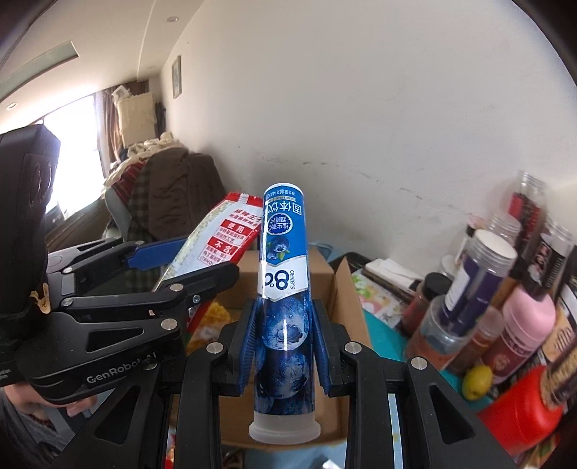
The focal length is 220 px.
Does the surface at (278, 55) lie beyond 100 cm of the camera? Reply YES or NO.
NO

Does the surface at (238, 206) lie beyond 7.3 cm of the camera? Reply YES or NO.
YES

Does the surface at (192, 252) lie beyond 6.5 cm of the camera? Reply YES or NO.
YES

Does the surface at (401, 256) lie beyond 30 cm of the camera? Reply YES or NO.
YES

Does the surface at (215, 218) lie beyond 9 cm of the camera? Reply YES or NO.
YES

